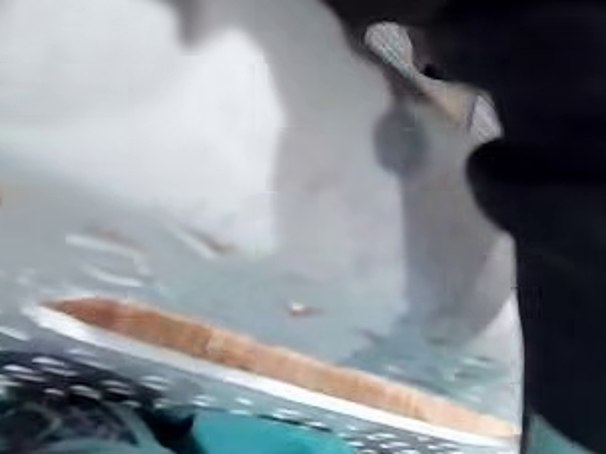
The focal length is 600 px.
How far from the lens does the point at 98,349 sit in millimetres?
97

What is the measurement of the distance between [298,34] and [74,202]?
0.023 meters

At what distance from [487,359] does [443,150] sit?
0.043 meters

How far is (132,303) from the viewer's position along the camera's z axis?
7.8 cm

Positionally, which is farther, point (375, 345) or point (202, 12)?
point (375, 345)

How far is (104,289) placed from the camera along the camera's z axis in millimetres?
74

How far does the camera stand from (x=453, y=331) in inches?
3.26

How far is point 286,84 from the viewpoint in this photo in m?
0.052

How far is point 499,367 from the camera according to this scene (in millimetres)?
93

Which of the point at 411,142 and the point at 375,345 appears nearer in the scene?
the point at 411,142

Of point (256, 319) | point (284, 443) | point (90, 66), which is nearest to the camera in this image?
point (90, 66)

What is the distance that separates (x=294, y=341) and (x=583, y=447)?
0.045 meters

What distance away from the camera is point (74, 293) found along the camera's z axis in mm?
75

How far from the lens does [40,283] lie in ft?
0.241

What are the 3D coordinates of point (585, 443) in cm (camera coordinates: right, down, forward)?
(3.0, 2.3, 5.9)

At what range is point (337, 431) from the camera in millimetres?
142

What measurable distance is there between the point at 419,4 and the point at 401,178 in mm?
22

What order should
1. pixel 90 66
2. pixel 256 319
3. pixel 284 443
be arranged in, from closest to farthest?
1. pixel 90 66
2. pixel 256 319
3. pixel 284 443

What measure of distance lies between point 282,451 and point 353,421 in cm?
2.3

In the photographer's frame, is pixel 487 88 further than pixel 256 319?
No

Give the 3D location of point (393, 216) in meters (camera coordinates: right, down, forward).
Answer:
(0.010, -0.001, 0.063)

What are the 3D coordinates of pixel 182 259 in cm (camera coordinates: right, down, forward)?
(-1.2, 0.4, 6.3)
